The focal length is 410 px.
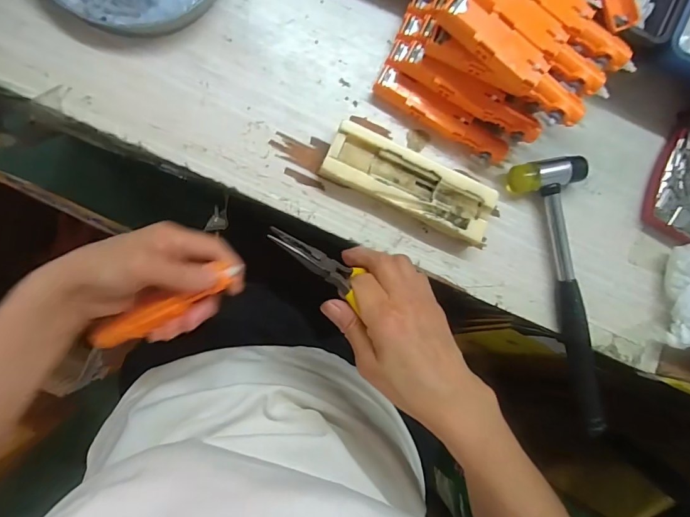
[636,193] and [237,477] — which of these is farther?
[636,193]

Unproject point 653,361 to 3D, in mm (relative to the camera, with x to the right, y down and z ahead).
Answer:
(276, 92, 367)

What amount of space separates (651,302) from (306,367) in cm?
32.0

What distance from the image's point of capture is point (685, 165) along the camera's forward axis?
372 millimetres

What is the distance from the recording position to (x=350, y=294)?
0.283m

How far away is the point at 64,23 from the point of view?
310mm

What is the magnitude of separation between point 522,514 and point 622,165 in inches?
11.87

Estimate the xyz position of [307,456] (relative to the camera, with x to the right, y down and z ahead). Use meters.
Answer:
(-0.029, 0.152, 0.316)

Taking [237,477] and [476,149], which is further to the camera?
[476,149]

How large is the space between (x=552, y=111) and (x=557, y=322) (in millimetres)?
177

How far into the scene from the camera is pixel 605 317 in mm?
359

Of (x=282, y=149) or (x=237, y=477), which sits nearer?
(x=237, y=477)

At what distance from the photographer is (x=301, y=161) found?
0.332 metres

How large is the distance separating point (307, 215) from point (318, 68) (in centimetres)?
12.1

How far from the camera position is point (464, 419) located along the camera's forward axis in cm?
25.8

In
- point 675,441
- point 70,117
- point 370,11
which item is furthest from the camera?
point 675,441

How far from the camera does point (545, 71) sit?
27.8 centimetres

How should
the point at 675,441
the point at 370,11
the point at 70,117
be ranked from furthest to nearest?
1. the point at 675,441
2. the point at 370,11
3. the point at 70,117

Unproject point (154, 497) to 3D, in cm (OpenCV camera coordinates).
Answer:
(-9.2, 11.5, 19.8)

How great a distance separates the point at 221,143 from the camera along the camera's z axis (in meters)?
0.324

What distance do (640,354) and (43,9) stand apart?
55.9cm

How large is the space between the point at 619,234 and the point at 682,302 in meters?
0.075

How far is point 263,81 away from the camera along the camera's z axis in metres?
0.330
